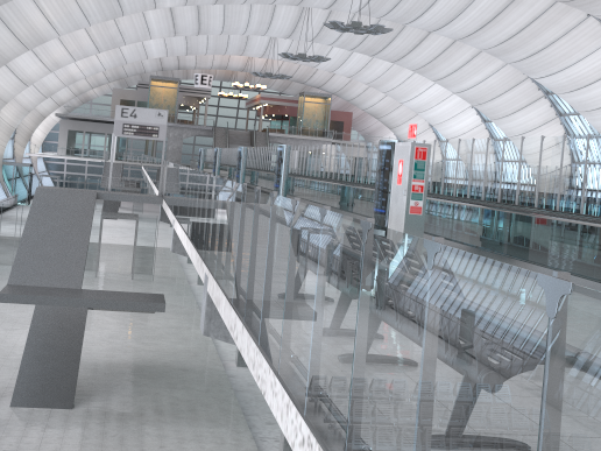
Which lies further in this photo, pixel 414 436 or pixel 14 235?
pixel 14 235

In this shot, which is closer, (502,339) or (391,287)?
(502,339)

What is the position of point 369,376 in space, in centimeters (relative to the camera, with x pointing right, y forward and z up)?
(27, 398, -58)

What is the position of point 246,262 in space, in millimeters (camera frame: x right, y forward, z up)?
(-427, 8289, -293)

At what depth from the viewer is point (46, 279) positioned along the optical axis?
984 inches

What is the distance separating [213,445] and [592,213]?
35.0 feet

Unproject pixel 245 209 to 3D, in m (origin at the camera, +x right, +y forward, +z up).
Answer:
(-0.46, 8.70, 0.14)

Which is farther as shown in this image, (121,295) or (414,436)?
(121,295)

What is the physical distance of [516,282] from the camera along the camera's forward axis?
256 centimetres

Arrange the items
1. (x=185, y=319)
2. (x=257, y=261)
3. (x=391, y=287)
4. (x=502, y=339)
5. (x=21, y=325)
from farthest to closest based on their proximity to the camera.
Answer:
(x=185, y=319)
(x=21, y=325)
(x=257, y=261)
(x=391, y=287)
(x=502, y=339)

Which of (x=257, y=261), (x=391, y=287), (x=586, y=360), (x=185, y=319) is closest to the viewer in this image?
(x=586, y=360)

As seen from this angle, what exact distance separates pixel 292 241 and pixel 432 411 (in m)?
2.97

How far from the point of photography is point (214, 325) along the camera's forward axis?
12047mm

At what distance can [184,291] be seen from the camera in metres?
48.3

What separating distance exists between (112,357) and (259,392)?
17.5ft

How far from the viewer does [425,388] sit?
3.25 m

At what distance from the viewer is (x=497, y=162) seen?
20628 millimetres

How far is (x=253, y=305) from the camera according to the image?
7630 millimetres

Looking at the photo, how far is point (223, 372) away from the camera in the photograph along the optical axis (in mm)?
30902

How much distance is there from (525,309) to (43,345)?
26383 millimetres

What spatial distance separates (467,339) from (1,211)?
49212 millimetres

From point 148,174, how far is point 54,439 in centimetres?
3714

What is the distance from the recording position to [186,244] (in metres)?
16.7
